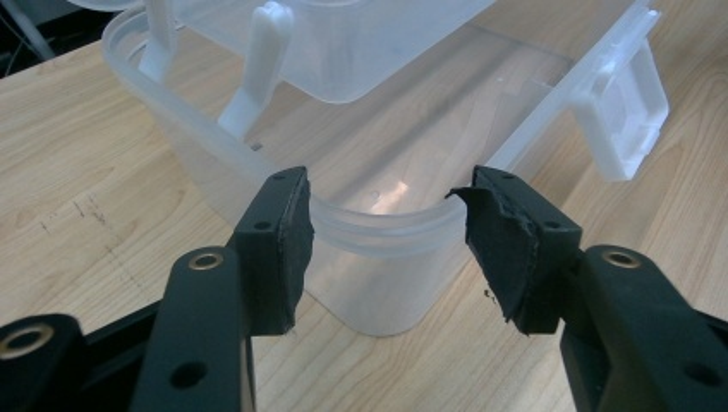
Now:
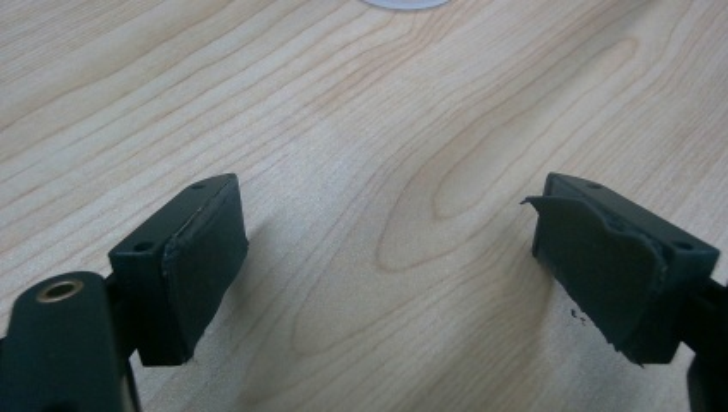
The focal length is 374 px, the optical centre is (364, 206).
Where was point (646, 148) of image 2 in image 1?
out of view
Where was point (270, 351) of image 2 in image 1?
out of view
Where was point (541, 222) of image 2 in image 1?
on the gripper
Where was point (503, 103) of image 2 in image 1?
out of view
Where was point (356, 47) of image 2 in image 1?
[349, 378]
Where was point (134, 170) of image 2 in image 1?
out of view
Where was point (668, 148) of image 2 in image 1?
out of view
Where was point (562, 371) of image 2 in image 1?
out of view
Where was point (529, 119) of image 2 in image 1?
out of view
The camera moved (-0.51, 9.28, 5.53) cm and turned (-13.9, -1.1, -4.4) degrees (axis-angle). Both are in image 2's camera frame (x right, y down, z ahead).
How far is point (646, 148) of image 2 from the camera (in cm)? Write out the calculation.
In image 1: out of view, so can't triangulate
Estimated depth ≈ 11.7 cm
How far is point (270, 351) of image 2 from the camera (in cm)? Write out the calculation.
In image 1: out of view, so can't triangulate
Estimated depth ≈ 9.2 cm
